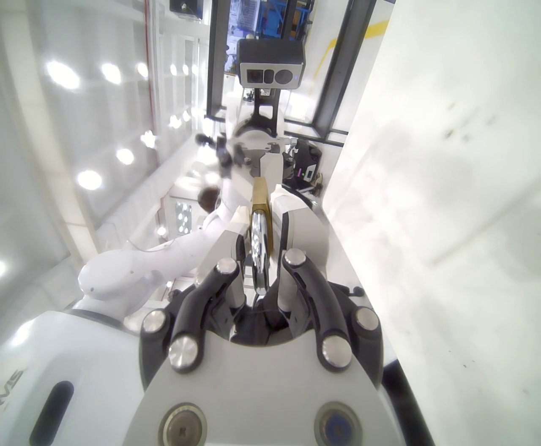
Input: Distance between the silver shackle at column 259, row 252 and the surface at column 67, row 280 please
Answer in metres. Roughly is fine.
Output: 4.74 m
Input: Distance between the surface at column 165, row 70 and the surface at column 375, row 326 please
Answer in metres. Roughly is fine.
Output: 5.81 m
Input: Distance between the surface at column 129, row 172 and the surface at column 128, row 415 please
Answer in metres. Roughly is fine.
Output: 4.87 m
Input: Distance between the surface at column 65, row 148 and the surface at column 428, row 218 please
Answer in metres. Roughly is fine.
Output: 4.14 m
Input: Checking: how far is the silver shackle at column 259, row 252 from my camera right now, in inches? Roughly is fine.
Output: 4 in
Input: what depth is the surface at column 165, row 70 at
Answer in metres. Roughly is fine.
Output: 4.33 m
